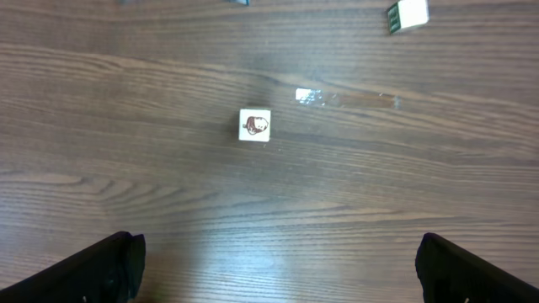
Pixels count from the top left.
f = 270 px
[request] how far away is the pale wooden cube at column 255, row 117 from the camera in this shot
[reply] about 264 mm
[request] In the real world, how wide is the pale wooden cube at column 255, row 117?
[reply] about 29 mm
